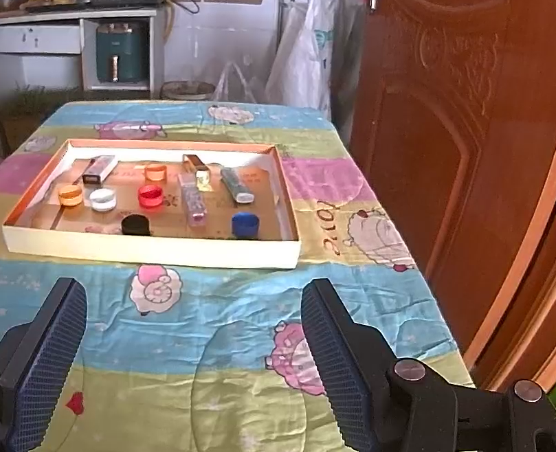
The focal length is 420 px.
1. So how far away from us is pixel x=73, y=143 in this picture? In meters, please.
about 0.545 meters
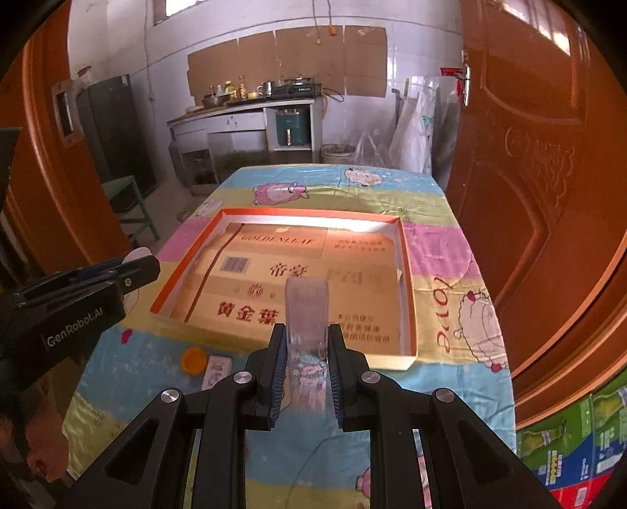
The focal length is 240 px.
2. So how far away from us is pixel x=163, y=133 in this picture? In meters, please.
about 2.009 meters
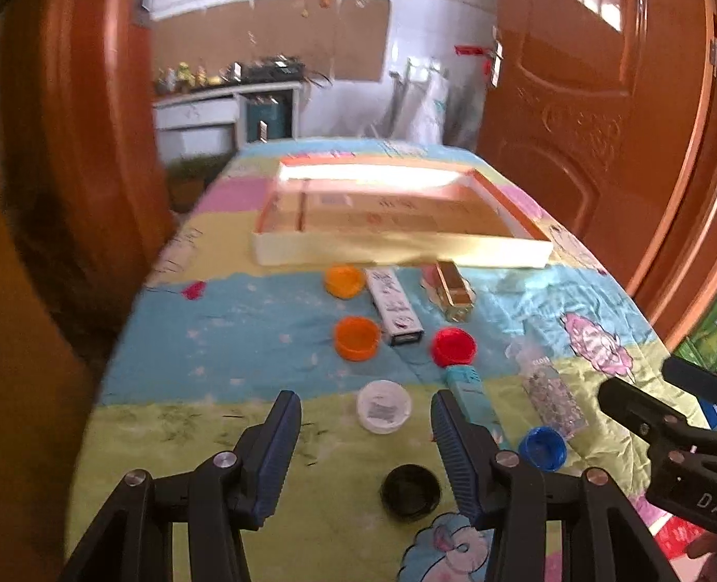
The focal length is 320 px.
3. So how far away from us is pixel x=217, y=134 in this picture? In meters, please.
about 1.718 meters
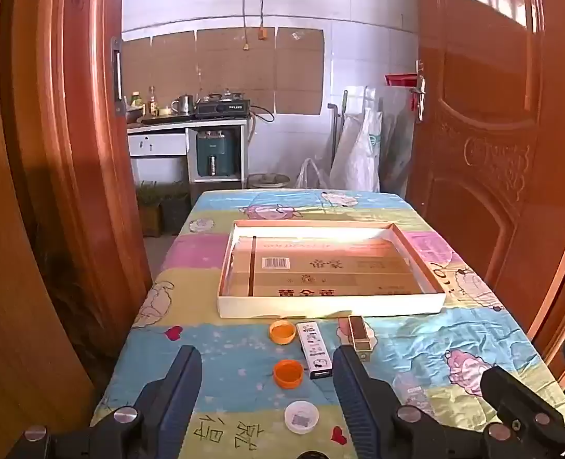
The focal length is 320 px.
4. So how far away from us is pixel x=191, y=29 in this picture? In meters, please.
about 1.906 meters
